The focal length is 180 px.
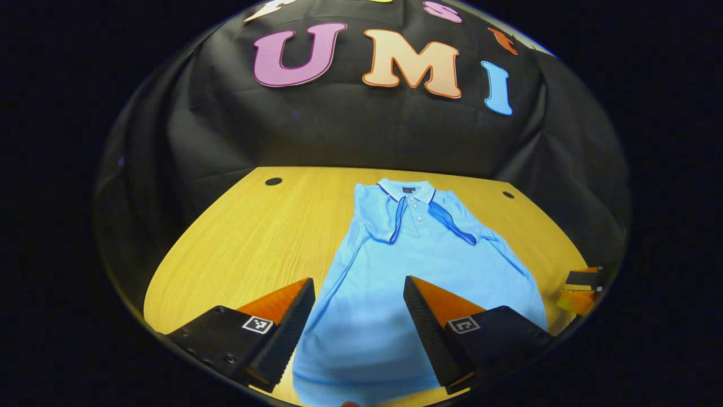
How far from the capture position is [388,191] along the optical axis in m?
0.445

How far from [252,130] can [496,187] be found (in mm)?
921

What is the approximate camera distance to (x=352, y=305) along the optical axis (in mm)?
196

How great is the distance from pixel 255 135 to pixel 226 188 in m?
0.272

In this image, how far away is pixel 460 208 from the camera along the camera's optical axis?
40.1 centimetres

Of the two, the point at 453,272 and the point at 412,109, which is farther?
the point at 412,109

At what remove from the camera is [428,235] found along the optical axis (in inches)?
12.21

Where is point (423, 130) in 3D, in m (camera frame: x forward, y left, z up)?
(0.527, -0.206, 0.290)

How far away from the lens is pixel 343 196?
436 millimetres

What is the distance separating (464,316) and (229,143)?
2.550 feet

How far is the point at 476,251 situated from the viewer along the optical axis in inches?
10.65

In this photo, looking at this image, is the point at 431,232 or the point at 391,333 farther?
the point at 431,232

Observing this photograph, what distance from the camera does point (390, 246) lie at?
28.6cm

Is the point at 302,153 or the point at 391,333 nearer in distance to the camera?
the point at 391,333

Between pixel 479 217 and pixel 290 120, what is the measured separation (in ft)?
2.080

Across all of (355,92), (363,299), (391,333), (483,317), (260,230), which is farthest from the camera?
(355,92)

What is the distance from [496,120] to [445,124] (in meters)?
0.244

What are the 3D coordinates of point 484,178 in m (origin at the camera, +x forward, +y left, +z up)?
(0.637, -0.524, 0.140)

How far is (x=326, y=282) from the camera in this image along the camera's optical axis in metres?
0.224

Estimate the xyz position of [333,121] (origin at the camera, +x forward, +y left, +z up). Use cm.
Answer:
(50.6, 8.9, 31.0)

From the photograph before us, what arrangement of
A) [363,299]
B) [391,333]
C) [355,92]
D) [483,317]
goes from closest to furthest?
[483,317] → [391,333] → [363,299] → [355,92]

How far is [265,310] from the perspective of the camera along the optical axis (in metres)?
0.081

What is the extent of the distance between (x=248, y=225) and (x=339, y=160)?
38.8cm
